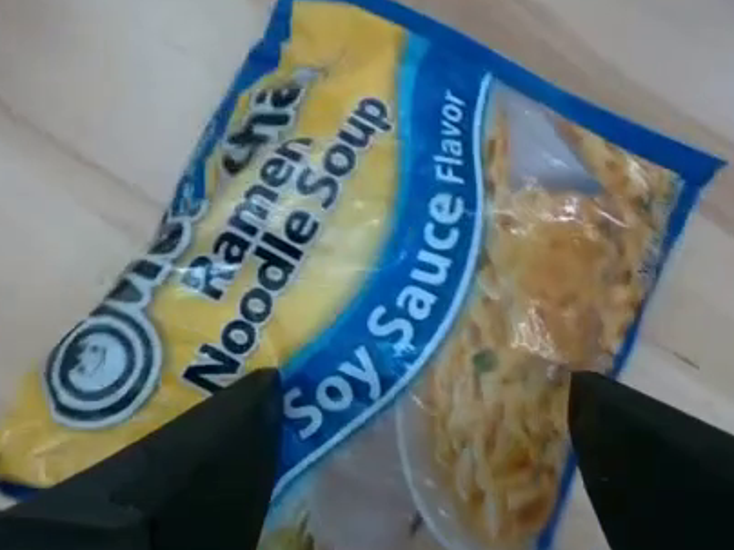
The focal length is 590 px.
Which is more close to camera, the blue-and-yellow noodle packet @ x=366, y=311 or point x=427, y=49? blue-and-yellow noodle packet @ x=366, y=311
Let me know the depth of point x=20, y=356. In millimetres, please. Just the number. 142
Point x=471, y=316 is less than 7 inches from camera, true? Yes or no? Yes.
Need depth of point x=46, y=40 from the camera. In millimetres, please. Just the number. 160
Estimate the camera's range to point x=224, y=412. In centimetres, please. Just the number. 8.3
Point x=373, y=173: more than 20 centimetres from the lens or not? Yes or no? No.
